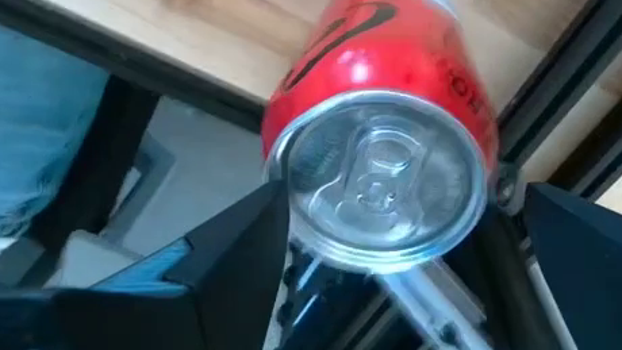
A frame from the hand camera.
Q: What is the two-direction offset between the gripper axis and the red can near 381,83? Answer in a sentence.
A: Translate 0.009 metres left and 0.029 metres up.
